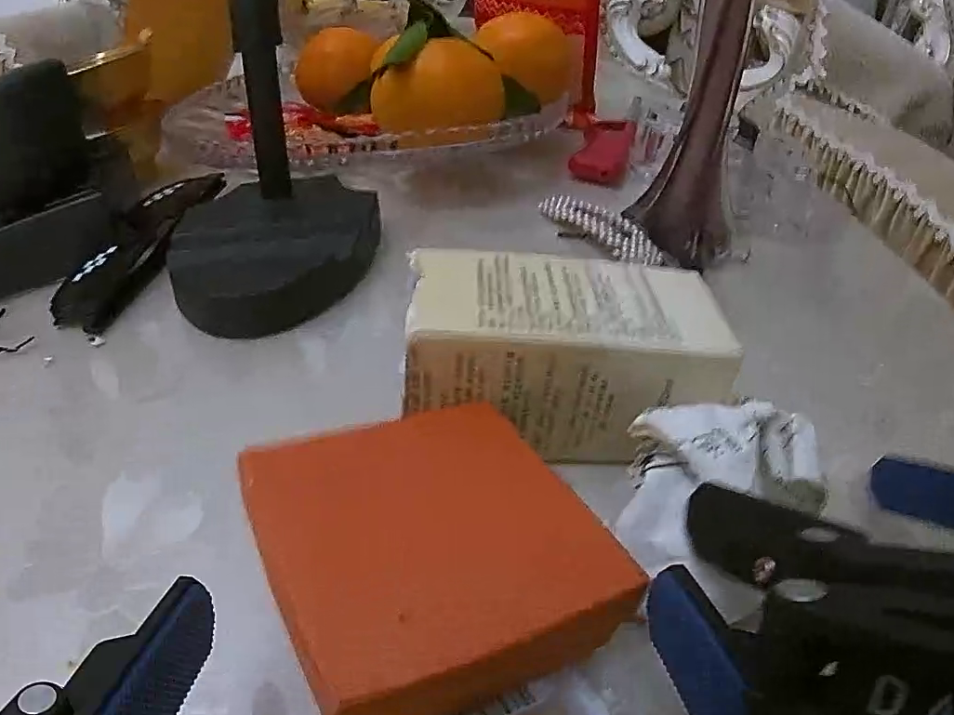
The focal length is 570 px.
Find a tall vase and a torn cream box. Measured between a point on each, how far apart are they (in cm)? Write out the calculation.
Tall vase: pixel (679, 211), depth: about 25.3 cm
Torn cream box: pixel (570, 349), depth: about 14.5 cm
Offset in the image plane: about 12.6 cm
Depth offset = 25.3 - 14.5 = 10.8 cm
Distance = sqrt(offset in the image plane^2 + depth offset^2) = sqrt(12.6^2 + 10.8^2) = 16.6 cm
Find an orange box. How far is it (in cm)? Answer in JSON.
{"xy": [436, 572], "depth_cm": 10.8}
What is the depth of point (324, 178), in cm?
28.1
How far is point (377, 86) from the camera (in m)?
0.267
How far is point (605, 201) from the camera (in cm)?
31.4
